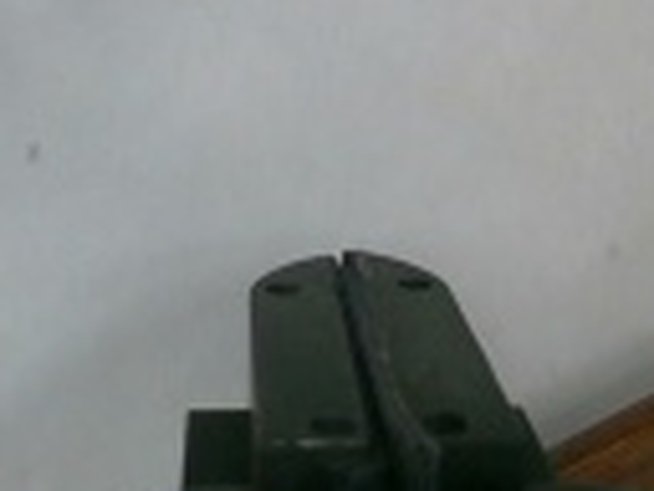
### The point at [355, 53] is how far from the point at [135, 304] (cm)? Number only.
3.5

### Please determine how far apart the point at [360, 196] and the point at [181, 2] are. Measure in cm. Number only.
2.9

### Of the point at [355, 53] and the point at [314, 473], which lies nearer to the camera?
point at [314, 473]

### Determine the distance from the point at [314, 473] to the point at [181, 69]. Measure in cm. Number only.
5.8

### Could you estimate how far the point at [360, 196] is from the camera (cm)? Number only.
11.7

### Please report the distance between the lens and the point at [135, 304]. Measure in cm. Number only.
11.3

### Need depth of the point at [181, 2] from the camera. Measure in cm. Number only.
12.0

